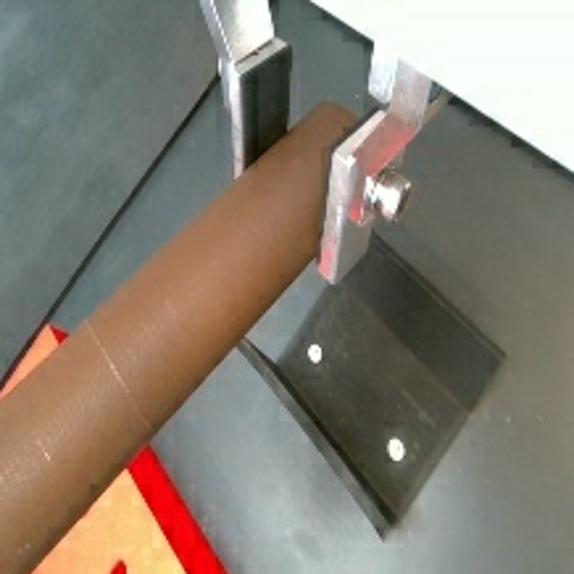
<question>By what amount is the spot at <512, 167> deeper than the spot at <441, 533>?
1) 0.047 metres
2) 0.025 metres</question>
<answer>1</answer>
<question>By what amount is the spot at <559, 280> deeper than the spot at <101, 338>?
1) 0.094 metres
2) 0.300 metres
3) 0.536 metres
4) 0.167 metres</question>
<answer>4</answer>
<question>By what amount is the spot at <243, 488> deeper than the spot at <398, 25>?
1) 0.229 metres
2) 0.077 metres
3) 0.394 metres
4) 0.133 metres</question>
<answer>1</answer>
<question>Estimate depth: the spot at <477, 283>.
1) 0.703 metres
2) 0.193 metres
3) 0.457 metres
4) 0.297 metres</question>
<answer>4</answer>
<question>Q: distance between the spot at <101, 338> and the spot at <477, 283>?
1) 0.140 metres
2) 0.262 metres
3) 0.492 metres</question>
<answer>2</answer>
